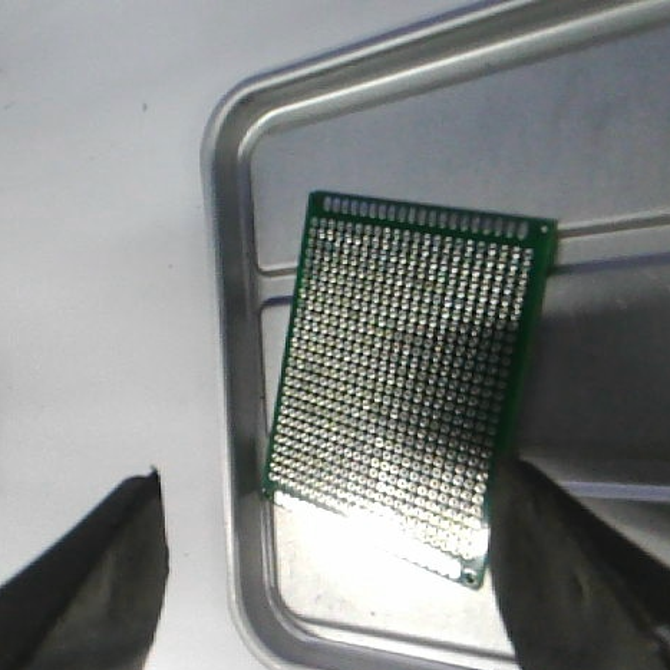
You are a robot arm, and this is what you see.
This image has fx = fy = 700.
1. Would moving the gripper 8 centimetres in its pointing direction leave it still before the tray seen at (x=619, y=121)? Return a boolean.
false
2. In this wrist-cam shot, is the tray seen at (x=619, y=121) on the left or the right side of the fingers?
right
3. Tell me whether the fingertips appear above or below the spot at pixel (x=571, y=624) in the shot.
above
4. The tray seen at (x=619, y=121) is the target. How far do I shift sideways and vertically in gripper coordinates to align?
5.6 centimetres to the right; 6.0 centimetres up
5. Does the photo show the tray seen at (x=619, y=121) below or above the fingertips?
above
